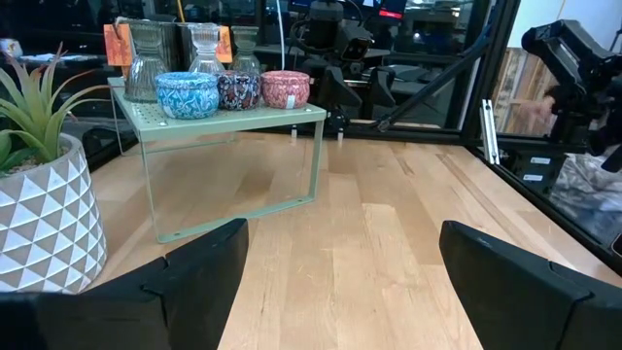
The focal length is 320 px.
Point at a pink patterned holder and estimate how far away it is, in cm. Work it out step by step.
Pixel: (284, 83)
Endpoints: (261, 89), (309, 89)
Apparent size = 309 − 261 = 48 px
Real size ≈ 5.9 cm
Depth = focal length × real size / apparent size = 320 × 5.9 / 48 = 39.3 cm
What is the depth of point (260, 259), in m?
0.34
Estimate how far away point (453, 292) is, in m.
0.32
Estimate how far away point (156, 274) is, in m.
0.07
